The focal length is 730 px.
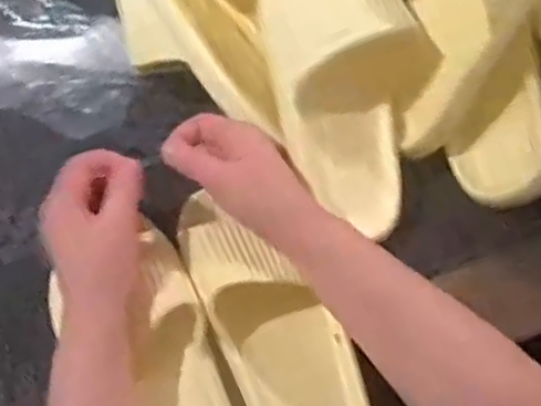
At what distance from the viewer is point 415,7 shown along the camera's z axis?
23.76 inches

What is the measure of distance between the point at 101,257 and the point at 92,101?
196mm

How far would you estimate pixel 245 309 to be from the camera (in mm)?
503

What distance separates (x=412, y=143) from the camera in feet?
1.960

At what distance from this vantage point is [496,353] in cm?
48.0

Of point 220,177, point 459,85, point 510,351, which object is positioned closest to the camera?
point 510,351

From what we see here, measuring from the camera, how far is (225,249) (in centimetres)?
54.3

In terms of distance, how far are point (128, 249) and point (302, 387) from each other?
0.158m

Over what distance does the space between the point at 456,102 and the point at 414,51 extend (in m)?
0.057

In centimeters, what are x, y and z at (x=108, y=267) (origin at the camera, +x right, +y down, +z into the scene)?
(-11.2, 4.5, 49.9)

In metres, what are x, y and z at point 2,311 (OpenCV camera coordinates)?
(-0.218, 0.088, 0.580)

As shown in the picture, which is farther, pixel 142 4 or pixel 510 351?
pixel 142 4

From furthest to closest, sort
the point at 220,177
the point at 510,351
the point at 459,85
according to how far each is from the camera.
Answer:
the point at 459,85 > the point at 220,177 > the point at 510,351

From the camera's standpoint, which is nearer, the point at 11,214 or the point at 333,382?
the point at 333,382

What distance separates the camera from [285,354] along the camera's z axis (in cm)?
52.2

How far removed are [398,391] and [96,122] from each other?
13.48 inches

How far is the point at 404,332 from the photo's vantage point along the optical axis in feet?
1.661

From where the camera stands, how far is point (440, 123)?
594 mm

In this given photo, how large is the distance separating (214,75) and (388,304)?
0.749 ft

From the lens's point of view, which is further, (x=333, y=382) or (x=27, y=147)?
(x=27, y=147)

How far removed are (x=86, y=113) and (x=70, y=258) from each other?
19.1 centimetres

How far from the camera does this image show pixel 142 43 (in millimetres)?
614

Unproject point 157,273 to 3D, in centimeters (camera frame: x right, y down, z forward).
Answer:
(-8.2, 5.1, 52.2)
